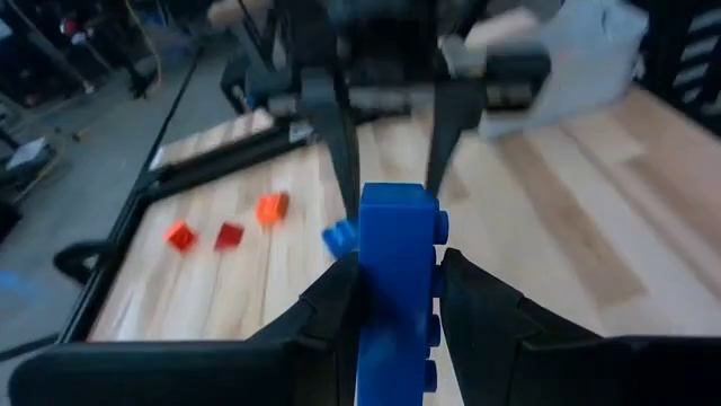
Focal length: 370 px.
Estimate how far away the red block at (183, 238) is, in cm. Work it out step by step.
Physical size ~ 3.7 cm
Edges: (171, 226), (191, 246)
Apparent size = sqrt((191 - 171)**2 + (246 - 226)**2) = 28 px
Depth = focal length * physical size / apparent size = 370 * 3.7 / 28 = 48.9 cm
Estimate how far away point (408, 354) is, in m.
0.100
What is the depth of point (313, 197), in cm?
48.9
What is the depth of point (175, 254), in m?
0.504
